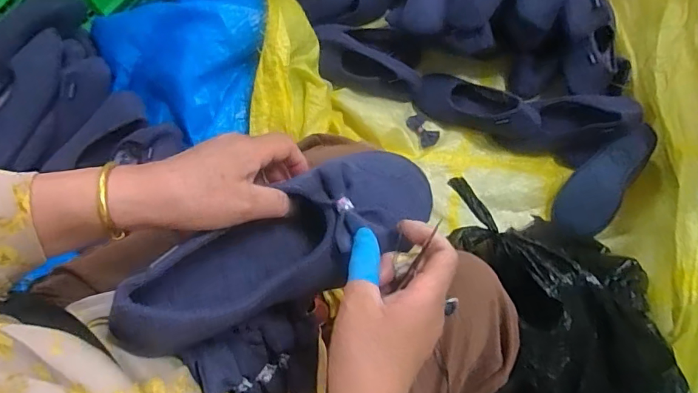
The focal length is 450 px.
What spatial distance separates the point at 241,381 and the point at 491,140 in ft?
2.36

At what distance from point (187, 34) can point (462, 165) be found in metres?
0.56

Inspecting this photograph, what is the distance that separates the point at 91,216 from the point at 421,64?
0.81 metres

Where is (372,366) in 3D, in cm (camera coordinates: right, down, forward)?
(1.4, 10.3, 26.9)

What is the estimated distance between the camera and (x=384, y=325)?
0.28 meters

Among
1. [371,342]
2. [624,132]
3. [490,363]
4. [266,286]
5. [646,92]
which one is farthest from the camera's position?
[646,92]

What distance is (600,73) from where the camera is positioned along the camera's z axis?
2.684 feet

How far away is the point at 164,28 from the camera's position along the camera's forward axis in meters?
0.75

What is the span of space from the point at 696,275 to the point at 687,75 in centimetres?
39.5

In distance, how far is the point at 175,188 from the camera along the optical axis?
11.63 inches

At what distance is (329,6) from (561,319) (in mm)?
771

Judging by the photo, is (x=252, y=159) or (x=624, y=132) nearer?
(x=252, y=159)

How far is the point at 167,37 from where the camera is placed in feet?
2.48

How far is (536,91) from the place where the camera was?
94.1 centimetres

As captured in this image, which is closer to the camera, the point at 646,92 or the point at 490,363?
the point at 490,363

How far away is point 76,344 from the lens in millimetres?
285

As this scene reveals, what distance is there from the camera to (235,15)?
76.7cm

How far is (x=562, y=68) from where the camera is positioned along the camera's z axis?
0.87 meters

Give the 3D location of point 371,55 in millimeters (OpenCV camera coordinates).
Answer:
(44, -282, 895)

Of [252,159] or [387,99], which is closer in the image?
[252,159]

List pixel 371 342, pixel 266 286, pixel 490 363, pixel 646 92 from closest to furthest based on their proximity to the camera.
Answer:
1. pixel 371 342
2. pixel 266 286
3. pixel 490 363
4. pixel 646 92

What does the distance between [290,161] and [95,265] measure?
0.644 feet

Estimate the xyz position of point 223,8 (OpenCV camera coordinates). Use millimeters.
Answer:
(-213, -319, 762)
